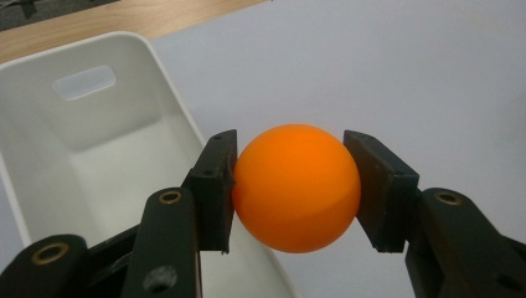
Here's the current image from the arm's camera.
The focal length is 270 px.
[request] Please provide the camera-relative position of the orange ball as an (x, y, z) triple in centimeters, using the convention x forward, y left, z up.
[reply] (8.1, -1.1, -1.3)
